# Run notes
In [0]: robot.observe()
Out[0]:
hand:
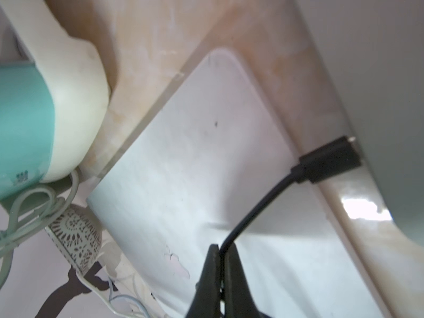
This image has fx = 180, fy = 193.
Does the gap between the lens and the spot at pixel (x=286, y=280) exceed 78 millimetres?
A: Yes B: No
A
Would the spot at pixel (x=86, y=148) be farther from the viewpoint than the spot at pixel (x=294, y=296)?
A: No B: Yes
B
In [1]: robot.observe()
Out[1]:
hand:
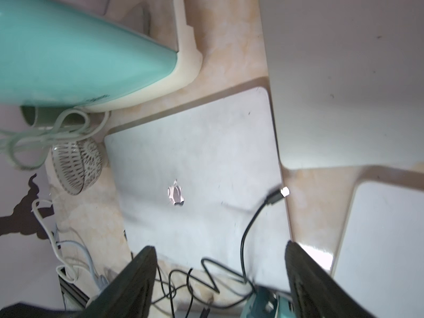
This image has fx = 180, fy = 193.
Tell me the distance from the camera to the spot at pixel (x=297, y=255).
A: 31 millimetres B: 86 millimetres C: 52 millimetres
B
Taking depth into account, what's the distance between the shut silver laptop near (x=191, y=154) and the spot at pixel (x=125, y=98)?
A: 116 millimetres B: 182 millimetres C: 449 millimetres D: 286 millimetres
A
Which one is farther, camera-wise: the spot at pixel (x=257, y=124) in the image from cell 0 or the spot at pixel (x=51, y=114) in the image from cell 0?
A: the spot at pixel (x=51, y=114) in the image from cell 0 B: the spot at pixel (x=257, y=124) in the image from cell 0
A
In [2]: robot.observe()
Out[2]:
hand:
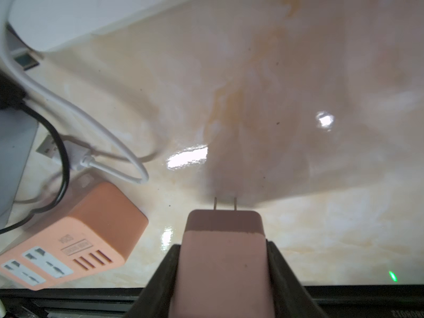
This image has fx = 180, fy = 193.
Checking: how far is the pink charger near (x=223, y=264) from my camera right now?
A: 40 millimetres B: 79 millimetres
B
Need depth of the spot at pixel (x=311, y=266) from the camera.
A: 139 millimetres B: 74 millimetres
A
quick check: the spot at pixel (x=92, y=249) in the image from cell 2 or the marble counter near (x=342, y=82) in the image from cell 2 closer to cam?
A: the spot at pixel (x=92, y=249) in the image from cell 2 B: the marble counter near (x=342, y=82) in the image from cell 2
B
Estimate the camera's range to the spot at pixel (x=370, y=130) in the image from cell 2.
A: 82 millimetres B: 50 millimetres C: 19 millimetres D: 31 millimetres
A
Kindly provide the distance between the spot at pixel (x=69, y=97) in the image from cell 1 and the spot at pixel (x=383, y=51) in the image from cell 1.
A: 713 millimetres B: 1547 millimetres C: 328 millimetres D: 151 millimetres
C
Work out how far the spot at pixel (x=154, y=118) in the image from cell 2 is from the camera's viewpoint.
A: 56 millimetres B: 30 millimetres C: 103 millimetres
C
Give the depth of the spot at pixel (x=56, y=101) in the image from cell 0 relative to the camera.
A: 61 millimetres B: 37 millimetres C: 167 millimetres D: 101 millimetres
D
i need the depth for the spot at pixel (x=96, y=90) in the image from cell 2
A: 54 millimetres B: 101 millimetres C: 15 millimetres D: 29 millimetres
B
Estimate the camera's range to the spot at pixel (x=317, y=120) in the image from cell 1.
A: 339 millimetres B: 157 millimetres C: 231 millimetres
B
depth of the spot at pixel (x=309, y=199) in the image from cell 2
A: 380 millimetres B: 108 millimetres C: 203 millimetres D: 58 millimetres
B
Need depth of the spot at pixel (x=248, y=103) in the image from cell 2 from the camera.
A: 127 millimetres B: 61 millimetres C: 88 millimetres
C
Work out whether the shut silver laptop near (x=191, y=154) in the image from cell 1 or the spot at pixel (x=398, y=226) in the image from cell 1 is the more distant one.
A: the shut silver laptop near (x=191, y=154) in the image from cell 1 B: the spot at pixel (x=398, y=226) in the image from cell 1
A
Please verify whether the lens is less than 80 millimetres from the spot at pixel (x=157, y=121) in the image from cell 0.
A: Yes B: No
B
